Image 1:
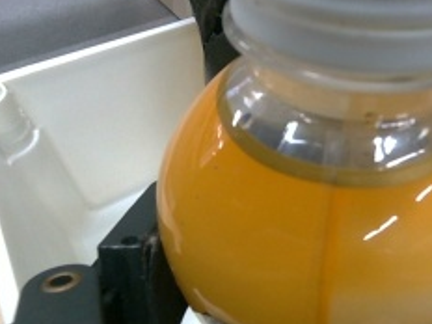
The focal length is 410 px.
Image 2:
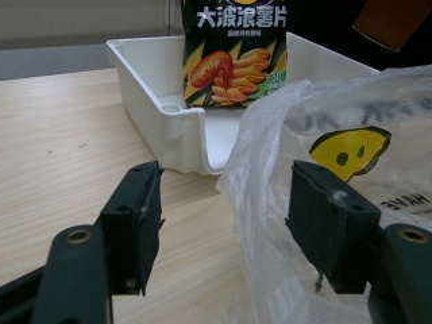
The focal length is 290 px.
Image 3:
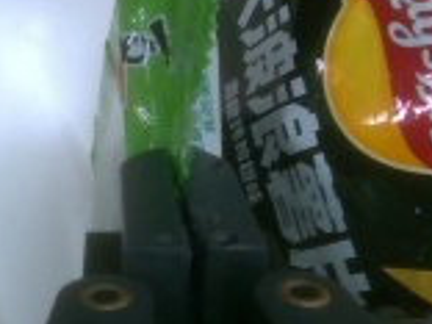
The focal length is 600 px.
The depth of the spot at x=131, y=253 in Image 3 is 7.6 cm.
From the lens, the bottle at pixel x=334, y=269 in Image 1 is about 5.3 cm away.
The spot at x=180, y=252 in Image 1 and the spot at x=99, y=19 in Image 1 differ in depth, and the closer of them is the spot at x=180, y=252 in Image 1.
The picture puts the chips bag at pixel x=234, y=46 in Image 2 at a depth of 35.0 cm.
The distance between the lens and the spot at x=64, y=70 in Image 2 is 193.6 cm.
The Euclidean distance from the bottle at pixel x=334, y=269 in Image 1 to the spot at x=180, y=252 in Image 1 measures 2.6 cm.
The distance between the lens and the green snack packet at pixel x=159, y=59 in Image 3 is 12.4 cm.
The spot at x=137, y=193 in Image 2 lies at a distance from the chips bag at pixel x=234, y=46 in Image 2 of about 31.0 cm.
